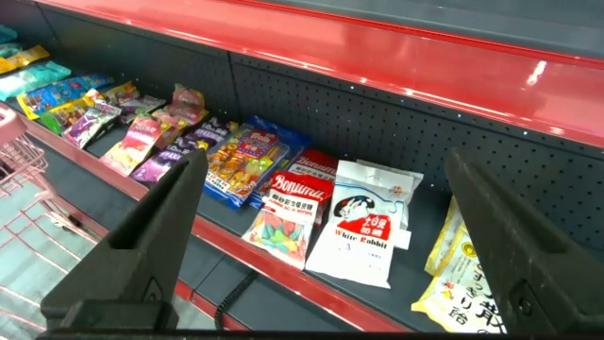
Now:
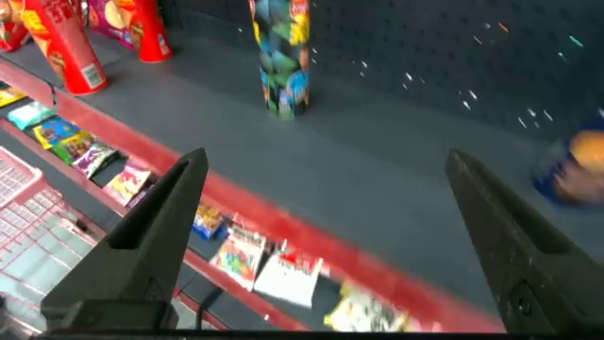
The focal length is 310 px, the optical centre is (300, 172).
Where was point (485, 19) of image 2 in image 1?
out of view
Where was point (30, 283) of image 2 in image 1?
[12, 289]
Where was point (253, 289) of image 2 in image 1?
[304, 269]
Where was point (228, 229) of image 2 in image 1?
[263, 197]
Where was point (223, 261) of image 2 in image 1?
[260, 235]
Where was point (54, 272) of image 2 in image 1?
[41, 275]
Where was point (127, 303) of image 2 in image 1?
on the gripper
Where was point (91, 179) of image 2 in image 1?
[85, 149]
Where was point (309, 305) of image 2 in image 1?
[386, 286]
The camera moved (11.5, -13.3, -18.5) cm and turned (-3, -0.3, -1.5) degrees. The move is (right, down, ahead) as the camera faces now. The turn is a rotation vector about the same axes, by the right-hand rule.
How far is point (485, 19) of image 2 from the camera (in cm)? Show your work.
Match in image 1: out of view, so can't triangulate
Depth ~ 40.2 cm
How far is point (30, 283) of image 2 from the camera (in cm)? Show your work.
Match in image 1: (12, 289)
Lens distortion: small
Without the rotation = (12, 289) rotated by (3, 0.3, 1.5) degrees = (17, 263)
Shift in y = 263 - 283 = -20 px
Pixels from centre = 263 - 172 = 91 px
Depth = (focal length * move down - pixels from centre * move ahead) / shift = (310 * (-13.3) - 91 * (-18.5)) / (-20) = (-4123 - (-1683.5)) / (-20) = -2439.5 / (-20) = 122.0 cm
